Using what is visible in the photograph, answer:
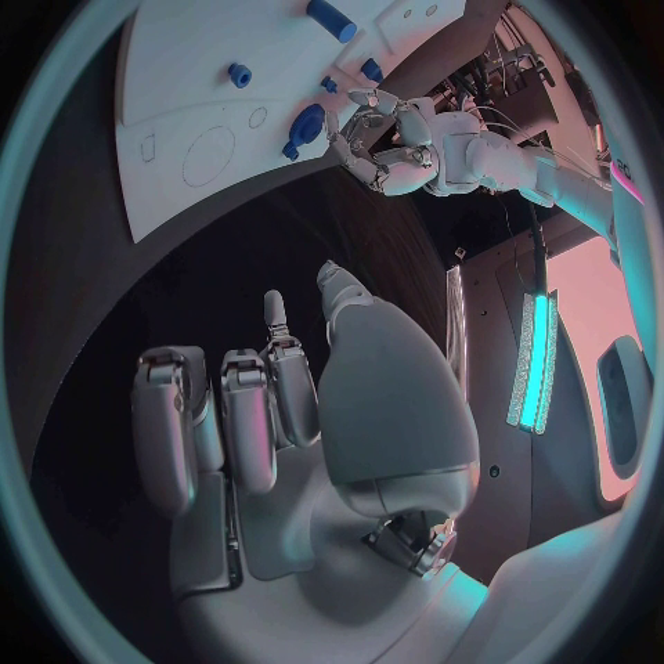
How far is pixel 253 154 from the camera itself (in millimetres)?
187

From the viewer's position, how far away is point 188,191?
147 mm

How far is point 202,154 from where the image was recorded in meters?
0.125

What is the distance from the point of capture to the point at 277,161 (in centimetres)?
24.1

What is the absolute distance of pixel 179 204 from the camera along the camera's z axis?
147mm
